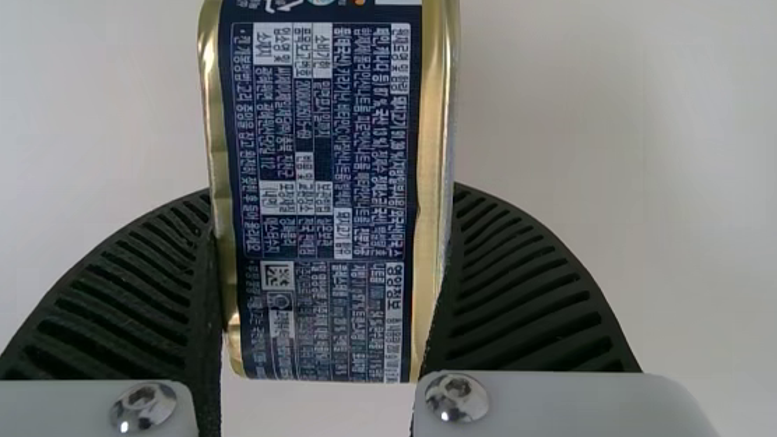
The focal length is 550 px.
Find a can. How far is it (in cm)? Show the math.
Position in the image: (329, 81)
Opposite edges: (210, 178), (452, 178)
Span in the image = 452 - 210 = 242 px
Physical span ≈ 4.6 cm
Depth = focal length * physical span / span in the image = 550 * 4.6 / 242 = 10.5 cm
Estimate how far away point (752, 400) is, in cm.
25.1
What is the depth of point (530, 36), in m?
0.222
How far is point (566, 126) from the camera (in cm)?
22.9
